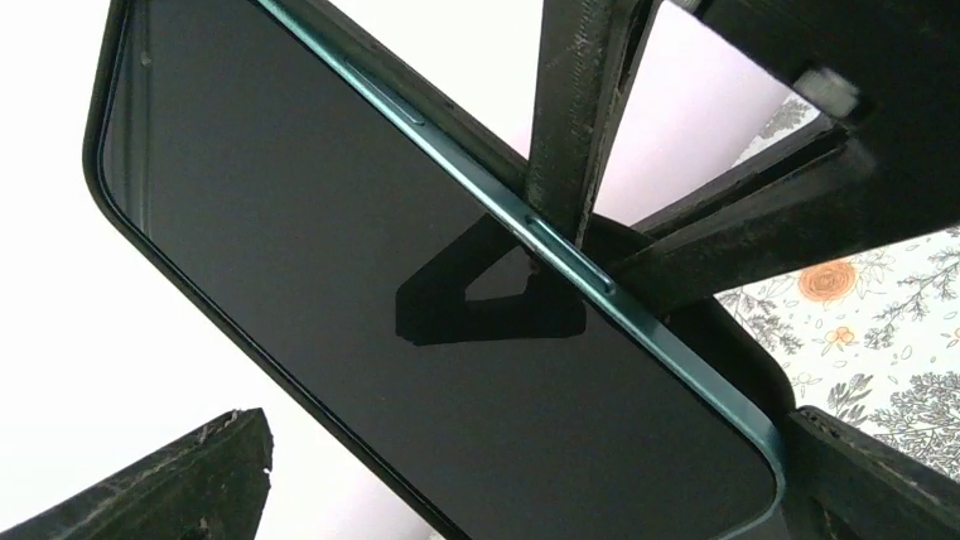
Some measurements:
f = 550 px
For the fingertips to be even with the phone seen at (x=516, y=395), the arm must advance 11 millimetres.
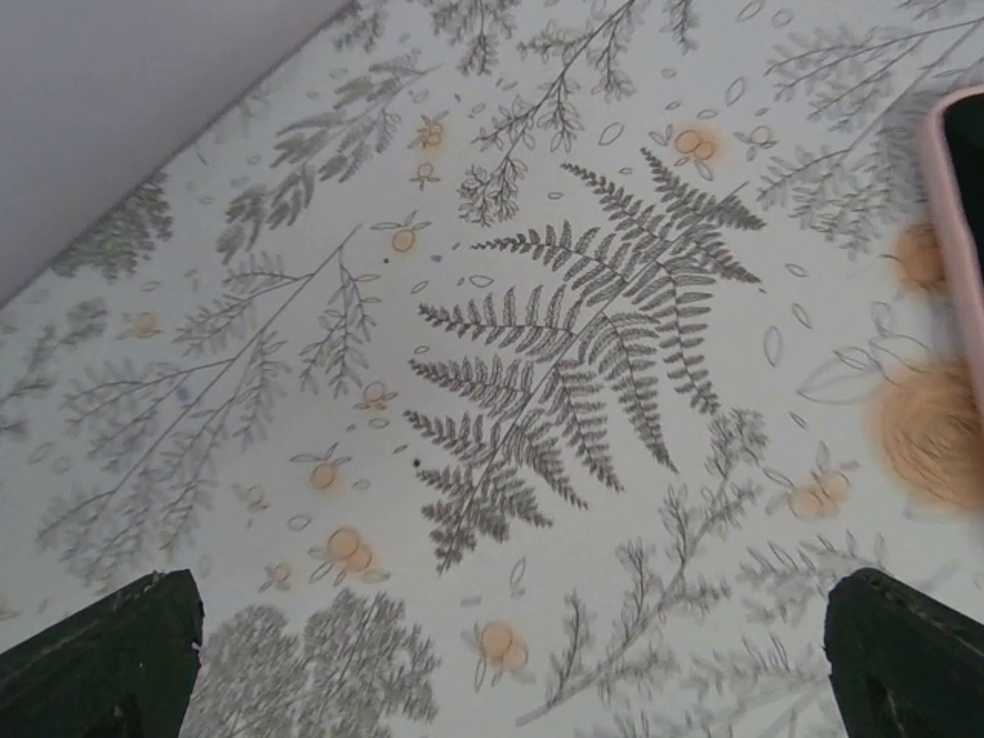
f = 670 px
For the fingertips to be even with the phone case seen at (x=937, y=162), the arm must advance 142 millimetres.
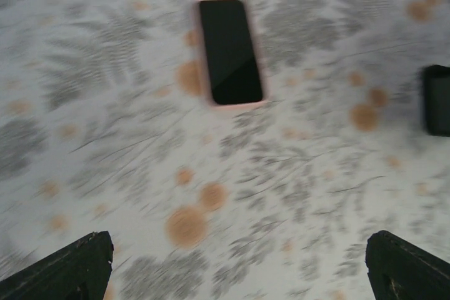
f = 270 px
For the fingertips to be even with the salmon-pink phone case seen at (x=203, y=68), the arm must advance 269 millimetres.
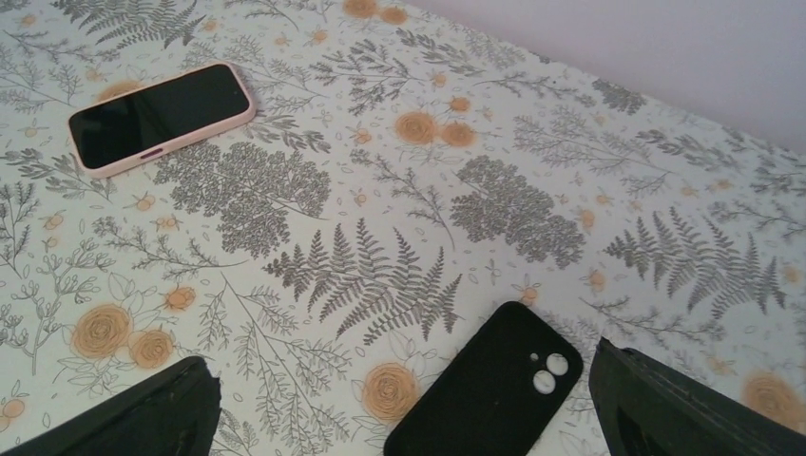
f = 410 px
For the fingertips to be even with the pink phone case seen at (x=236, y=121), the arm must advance 303 millimetres.
